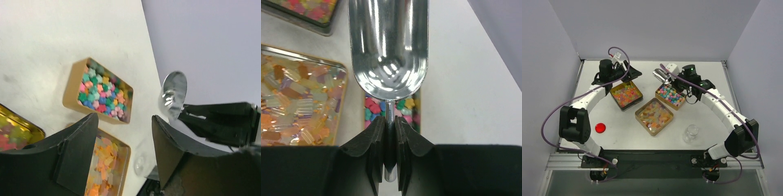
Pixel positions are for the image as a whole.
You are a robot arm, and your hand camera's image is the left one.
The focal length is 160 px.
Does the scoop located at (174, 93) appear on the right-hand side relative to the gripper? Yes
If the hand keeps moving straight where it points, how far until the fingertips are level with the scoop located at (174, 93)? 8.4 centimeters
